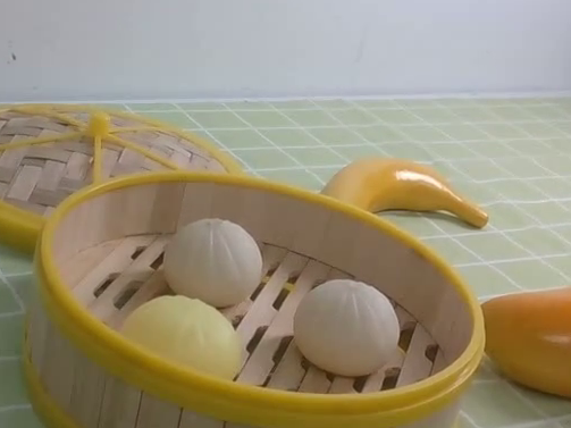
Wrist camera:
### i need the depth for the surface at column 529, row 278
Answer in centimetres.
The camera is 72.5 cm from the surface at column 529, row 278.

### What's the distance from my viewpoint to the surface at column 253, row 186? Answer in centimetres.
Looks like 59.6 cm.

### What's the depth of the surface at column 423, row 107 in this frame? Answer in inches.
Approximately 41.2 in.

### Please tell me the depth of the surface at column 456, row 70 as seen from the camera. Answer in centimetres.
About 109.3 cm from the camera.

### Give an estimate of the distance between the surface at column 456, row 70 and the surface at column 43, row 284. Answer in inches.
About 28.5 in apart.

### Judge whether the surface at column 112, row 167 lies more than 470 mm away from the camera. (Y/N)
Y

